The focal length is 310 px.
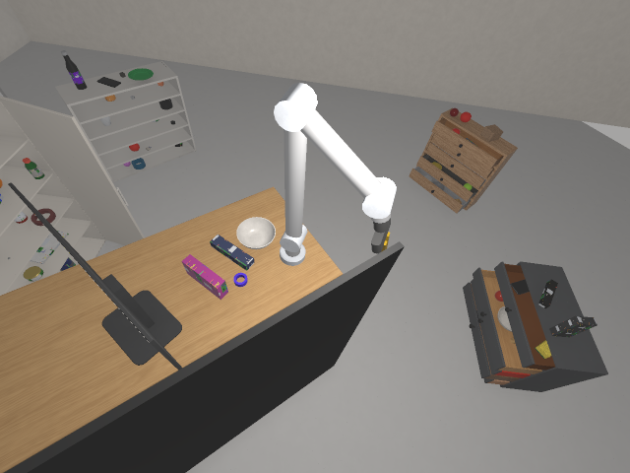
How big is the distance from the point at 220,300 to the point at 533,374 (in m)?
1.70

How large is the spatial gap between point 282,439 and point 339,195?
1.84 m

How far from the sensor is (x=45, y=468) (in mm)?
544

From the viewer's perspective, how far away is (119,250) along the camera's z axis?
1.20m

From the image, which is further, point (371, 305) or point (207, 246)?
point (371, 305)

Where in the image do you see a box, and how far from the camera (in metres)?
[205, 276], 1.069 metres

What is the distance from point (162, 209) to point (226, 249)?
61.29 inches

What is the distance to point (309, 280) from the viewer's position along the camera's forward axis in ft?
3.94

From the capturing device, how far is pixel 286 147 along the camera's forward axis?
2.655 feet

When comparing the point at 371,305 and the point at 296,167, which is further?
the point at 371,305

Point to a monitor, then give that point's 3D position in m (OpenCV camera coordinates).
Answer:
(116, 320), at (-0.654, 0.277, 1.033)

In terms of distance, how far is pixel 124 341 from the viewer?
99.8 cm

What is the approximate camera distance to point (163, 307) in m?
1.07

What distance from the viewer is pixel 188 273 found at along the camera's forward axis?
3.777 ft

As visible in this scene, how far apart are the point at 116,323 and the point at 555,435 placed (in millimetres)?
2347

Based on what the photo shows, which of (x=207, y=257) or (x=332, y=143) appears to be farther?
(x=207, y=257)

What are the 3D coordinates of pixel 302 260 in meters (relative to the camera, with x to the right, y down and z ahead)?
(-0.048, 0.095, 1.235)

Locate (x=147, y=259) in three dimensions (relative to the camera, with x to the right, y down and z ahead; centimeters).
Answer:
(-63.4, 8.7, 118.5)

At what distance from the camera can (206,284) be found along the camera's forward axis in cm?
109.7

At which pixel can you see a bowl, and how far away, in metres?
(256,233), 1.300 metres
